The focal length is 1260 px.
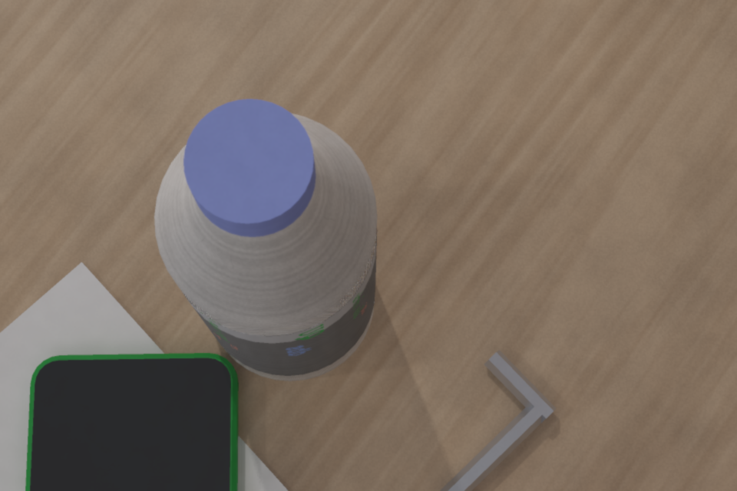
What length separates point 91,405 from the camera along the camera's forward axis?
0.434 meters

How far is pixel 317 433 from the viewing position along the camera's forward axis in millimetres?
442

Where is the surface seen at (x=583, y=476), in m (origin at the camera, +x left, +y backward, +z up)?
(-0.074, -0.438, -0.080)

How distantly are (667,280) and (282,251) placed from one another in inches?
7.58

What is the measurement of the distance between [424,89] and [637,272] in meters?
0.103

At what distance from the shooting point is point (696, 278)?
0.454 meters

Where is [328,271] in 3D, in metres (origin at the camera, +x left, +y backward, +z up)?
(0.010, -0.326, -0.007)

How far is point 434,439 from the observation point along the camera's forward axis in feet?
1.447

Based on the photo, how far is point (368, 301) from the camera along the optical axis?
15.57 inches

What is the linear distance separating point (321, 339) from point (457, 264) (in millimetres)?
95

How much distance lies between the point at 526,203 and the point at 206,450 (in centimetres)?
14.4

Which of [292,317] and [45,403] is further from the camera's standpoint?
[45,403]

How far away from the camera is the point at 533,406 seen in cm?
43.8

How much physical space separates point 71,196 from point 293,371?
11.0 cm

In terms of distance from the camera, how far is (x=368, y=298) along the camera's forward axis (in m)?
0.391

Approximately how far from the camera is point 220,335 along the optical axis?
381 millimetres

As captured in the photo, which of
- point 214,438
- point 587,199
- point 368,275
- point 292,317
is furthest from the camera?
point 587,199

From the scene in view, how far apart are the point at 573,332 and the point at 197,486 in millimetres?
142

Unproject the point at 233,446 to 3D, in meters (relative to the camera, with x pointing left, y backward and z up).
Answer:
(0.046, -0.432, -0.069)

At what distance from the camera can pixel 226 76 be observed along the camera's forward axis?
1.549 ft

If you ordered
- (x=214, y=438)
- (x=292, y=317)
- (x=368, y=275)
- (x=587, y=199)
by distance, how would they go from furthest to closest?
(x=587, y=199) > (x=214, y=438) > (x=368, y=275) > (x=292, y=317)

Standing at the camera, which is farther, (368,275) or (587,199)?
(587,199)
